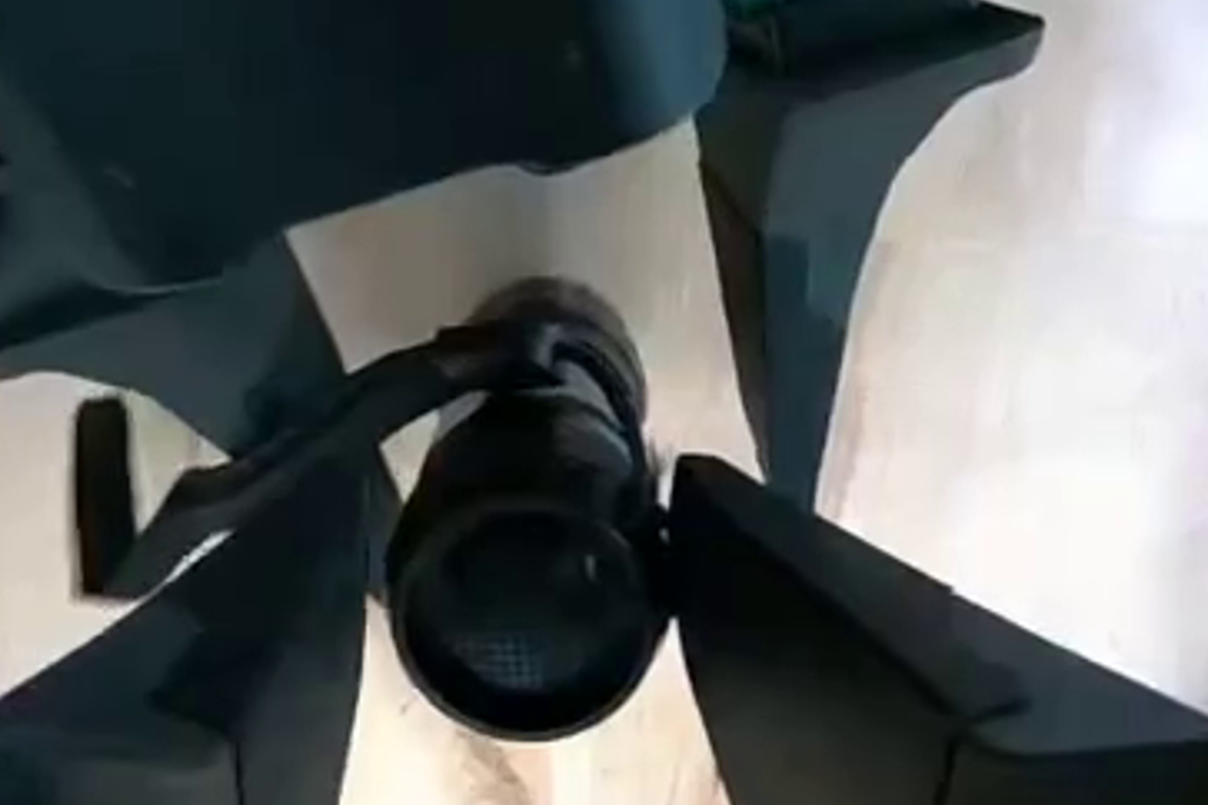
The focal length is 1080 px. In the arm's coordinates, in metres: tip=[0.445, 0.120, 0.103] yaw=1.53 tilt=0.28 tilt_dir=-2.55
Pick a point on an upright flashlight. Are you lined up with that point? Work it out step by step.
Upright flashlight: at (524, 540)
Going straight down, the gripper lands at: (550, 516)
Offset right in the picture ≈ -0.001 m
Offset up in the picture ≈ 0.001 m
Picture right, in the arm's axes = (cos(yaw), sin(yaw)) = (cos(1.53), sin(1.53)) = (0.041, 0.999)
Picture up, in the arm's axes = (-sin(yaw), cos(yaw)) = (-0.999, 0.041)
Move = offset right × picture right + offset up × picture up = -0.001 × (0.041, 0.999) + 0.001 × (-0.999, 0.041) = (-0.001, -0.001) m
Goal = tip + move = (0.445, 0.120) + (-0.001, -0.001) = (0.444, 0.119) m
Length of the move = √((-0.001)² + (-0.001)²) = 0.001 m
Lined up (within 0.02 m)? 0.001 < 0.02, so yes
